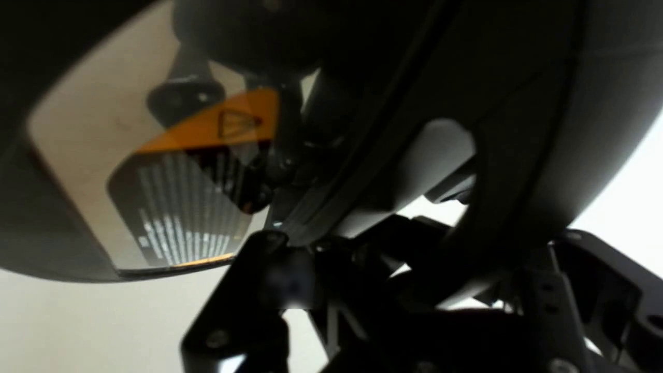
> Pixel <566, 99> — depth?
That's 0.073 m.
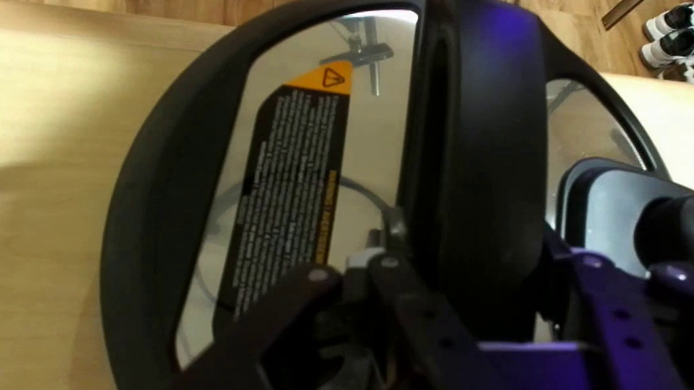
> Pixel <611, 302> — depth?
That's 0.102 m.
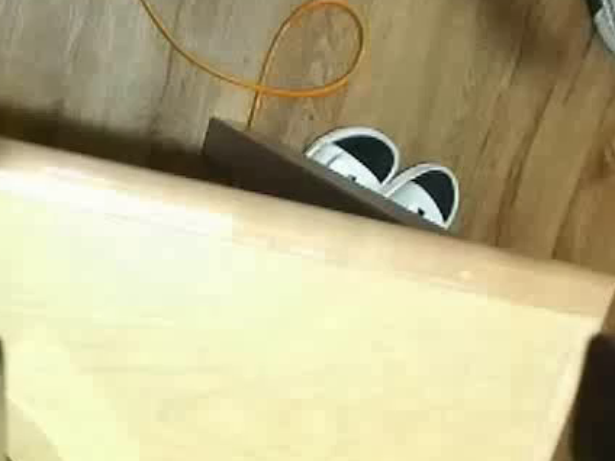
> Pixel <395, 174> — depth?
That's 1.449 m.
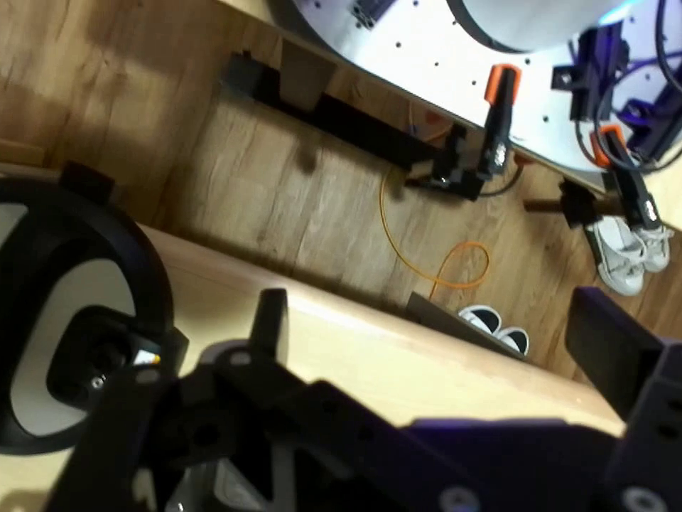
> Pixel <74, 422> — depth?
That's 0.478 m.
